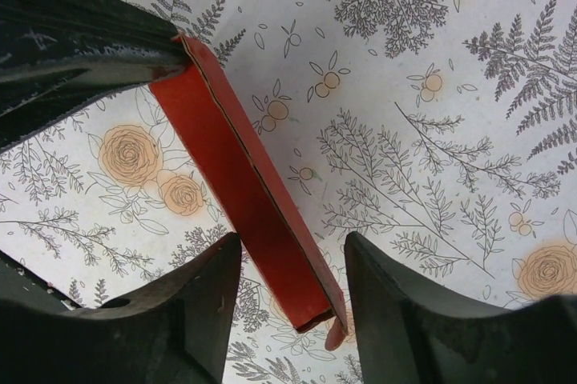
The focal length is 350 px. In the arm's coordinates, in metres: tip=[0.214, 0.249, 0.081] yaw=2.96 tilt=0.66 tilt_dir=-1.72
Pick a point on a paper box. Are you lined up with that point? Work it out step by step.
Paper box: at (252, 200)
Where the gripper would land if lowered vertically: (292, 238)
Offset right in the picture: about -0.016 m
Offset up in the picture: about 0.018 m
Picture right, in the arm's axes = (cos(yaw), sin(yaw)) = (cos(2.96), sin(2.96)) = (-0.984, 0.181)
Picture up, in the arm's axes = (-sin(yaw), cos(yaw)) = (-0.181, -0.984)
Move = offset right * picture right + offset up * picture up = -0.016 * (-0.984, 0.181) + 0.018 * (-0.181, -0.984) = (0.012, -0.021) m
New position = tip + move = (0.214, 0.249) + (0.012, -0.021) = (0.226, 0.228) m
Distance to move = sqrt(0.012^2 + (-0.021)^2) = 0.024 m
Lined up (within 0.02 m)? 0.024 >= 0.02, so no
